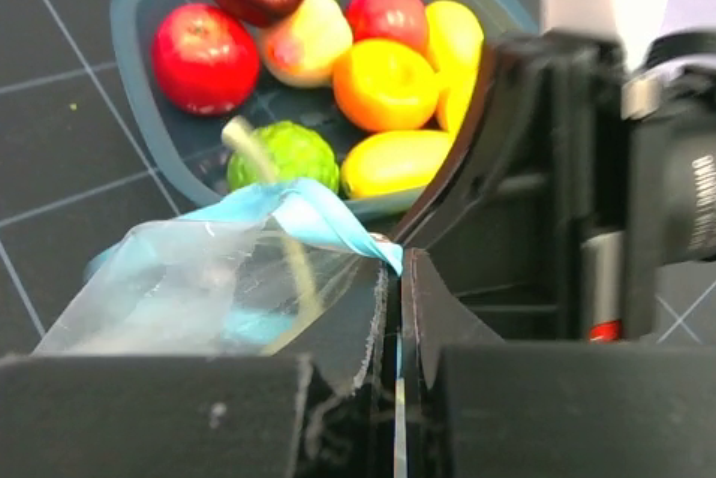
Suppose the lens faces south horizontally: is the tray at (199, 150) more to the east or west of the image centre?
East.
For the tray at (199, 150) to come late in a sideways sweep across the picture, which side should the sweep start on, left or right?
Right.
